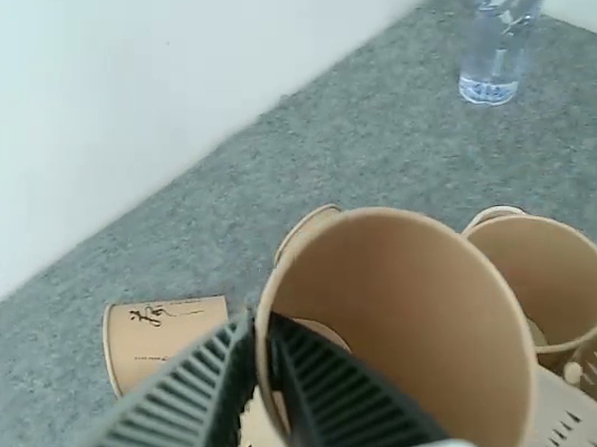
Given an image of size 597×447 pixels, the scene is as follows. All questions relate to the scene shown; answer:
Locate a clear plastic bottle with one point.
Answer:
[499,38]

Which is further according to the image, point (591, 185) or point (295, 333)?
point (591, 185)

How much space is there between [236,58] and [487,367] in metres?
0.438

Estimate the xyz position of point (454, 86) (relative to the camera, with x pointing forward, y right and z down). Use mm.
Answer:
(567, 176, -154)

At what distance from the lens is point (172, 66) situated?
46.4 centimetres

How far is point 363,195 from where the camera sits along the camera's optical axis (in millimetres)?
489

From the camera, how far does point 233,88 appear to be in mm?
528

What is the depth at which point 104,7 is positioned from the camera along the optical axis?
15.41 inches

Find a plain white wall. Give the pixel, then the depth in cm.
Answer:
[123, 99], 44.7 cm

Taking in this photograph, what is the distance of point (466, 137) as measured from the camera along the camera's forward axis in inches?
20.33

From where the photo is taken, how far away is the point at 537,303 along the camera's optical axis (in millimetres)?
308

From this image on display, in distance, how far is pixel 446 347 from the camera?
0.150 meters

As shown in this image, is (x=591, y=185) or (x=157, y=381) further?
(x=591, y=185)

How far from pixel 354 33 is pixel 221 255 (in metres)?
0.328

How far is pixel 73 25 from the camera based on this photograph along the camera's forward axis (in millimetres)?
383

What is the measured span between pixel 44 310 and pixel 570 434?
42.0 cm

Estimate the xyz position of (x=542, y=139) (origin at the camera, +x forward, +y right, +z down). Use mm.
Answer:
(502, 245, -84)

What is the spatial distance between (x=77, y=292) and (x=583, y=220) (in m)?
0.457

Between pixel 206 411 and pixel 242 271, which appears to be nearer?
pixel 206 411
